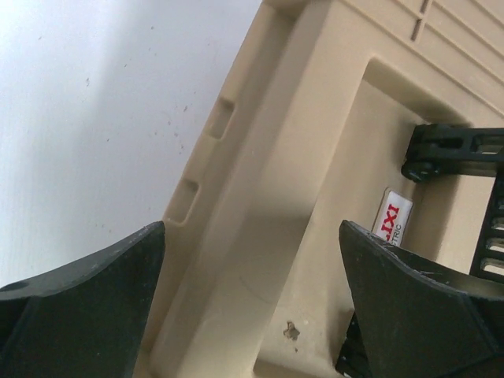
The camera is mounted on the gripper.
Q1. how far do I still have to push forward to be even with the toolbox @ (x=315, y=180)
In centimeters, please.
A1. 1.7

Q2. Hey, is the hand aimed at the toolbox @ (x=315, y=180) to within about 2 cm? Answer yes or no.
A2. no

